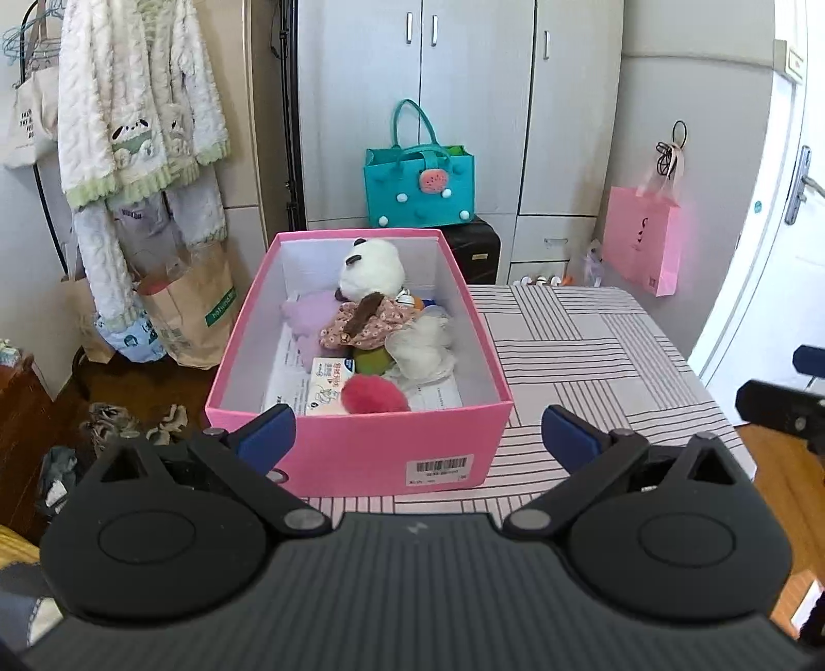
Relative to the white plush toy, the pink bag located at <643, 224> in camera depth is farther.
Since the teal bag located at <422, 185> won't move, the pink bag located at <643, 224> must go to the left in the image to meet it.
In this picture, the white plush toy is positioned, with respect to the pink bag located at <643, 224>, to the left.
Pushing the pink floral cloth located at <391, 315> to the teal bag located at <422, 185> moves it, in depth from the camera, farther
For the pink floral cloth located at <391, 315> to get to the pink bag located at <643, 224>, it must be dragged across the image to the right.
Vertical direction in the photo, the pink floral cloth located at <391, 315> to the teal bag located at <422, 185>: up.
